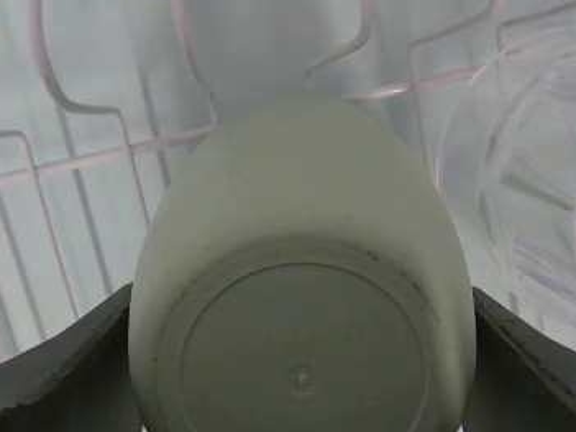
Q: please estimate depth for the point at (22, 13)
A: Around 21.7 cm.
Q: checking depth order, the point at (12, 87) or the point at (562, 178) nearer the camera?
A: I'd say the point at (562, 178).
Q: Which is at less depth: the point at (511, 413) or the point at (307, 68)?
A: The point at (511, 413) is closest.
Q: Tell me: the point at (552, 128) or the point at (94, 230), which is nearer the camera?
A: It's the point at (552, 128).
